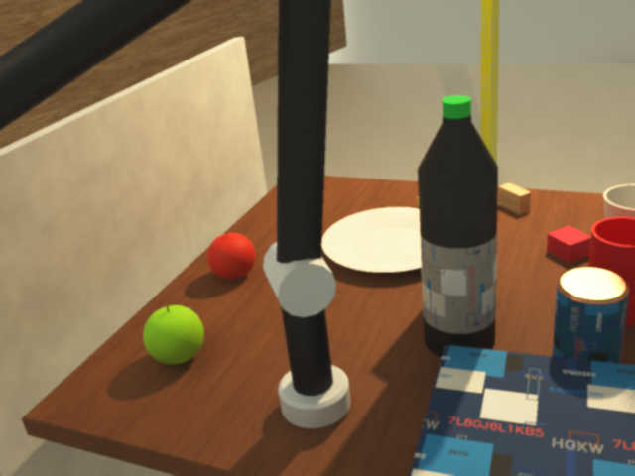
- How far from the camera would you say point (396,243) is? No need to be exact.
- About 1.11 meters.
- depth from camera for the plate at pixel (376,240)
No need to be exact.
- About 1.13 meters.
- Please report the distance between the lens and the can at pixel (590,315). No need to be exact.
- About 0.74 meters.
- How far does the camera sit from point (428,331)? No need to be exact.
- About 0.85 meters.
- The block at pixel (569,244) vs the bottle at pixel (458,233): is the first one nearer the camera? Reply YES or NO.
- NO.
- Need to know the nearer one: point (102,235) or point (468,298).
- Point (468,298).
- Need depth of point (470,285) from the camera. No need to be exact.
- About 0.79 meters.
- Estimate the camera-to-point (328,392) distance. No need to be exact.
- About 0.76 meters.
